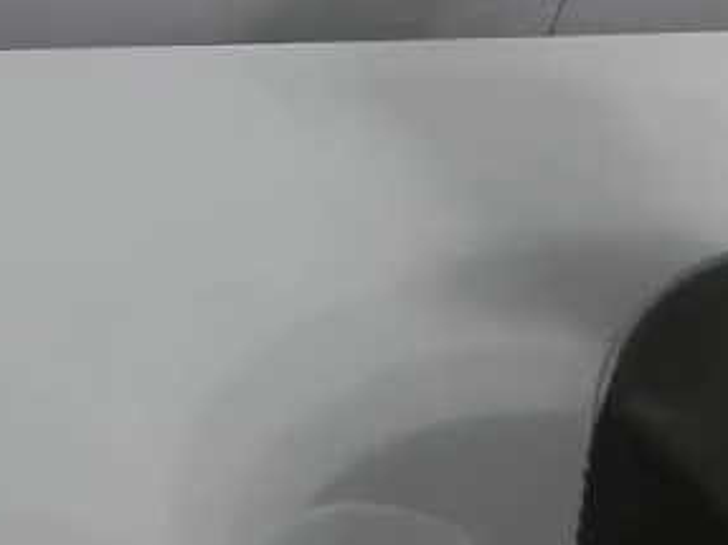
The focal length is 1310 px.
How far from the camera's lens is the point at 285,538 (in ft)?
1.131

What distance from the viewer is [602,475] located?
0.121m

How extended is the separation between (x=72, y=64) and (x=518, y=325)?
0.616ft

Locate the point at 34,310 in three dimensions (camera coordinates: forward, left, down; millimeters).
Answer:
(385, 98, 12)

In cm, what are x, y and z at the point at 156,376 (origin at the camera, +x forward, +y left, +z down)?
(37.5, 6.0, 3.0)

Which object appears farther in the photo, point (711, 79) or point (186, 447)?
point (711, 79)

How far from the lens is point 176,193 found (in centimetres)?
42.7

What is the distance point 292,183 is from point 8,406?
0.420ft

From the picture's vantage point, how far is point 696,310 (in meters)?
0.339

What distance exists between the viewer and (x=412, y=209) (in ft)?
1.445

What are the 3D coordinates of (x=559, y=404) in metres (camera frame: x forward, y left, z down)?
(0.393, -0.056, 0.038)

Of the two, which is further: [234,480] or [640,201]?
[640,201]

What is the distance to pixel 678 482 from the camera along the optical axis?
0.349ft

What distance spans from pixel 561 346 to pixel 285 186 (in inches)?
4.08

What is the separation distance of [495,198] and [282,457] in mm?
134

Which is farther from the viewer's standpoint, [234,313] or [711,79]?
[711,79]

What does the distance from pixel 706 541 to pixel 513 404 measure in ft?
0.948

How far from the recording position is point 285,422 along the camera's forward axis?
0.372 meters

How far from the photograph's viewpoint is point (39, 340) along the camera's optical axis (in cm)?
37.7

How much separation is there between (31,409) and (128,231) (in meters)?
0.074

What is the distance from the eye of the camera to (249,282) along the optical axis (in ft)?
1.329
